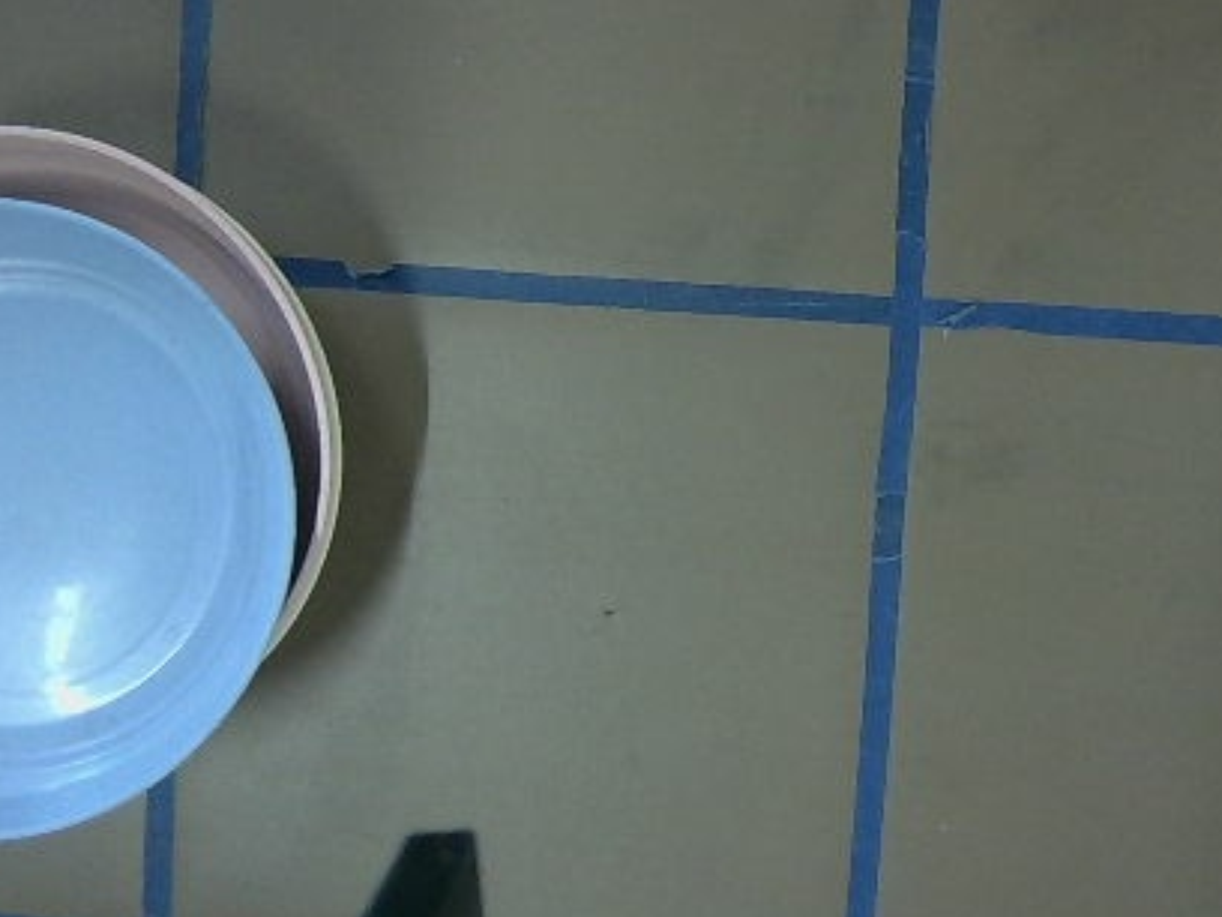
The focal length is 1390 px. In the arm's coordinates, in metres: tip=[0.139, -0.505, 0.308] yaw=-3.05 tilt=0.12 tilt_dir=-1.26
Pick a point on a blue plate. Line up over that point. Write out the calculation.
Blue plate: at (64, 486)
Spot straight below the gripper: (858, 527)
Error right in the image ~ -0.272 m
Error up in the image ~ 0.019 m
Image right, in the arm's axes = (cos(yaw), sin(yaw)) = (cos(-3.05), sin(-3.05)) = (-0.996, -0.091)
Image up, in the arm's axes = (-sin(yaw), cos(yaw)) = (0.091, -0.996)
Move = error right * image right + error up * image up = -0.272 * (-0.996, -0.091) + 0.019 * (0.091, -0.996) = (0.273, 0.006) m
Target = tip + move = (0.139, -0.505) + (0.273, 0.006) = (0.412, -0.499) m
Length of the move = sqrt(0.273**2 + 0.006**2) = 0.273 m
Lined up already (within 0.02 m)? 0.273 >= 0.02, so no
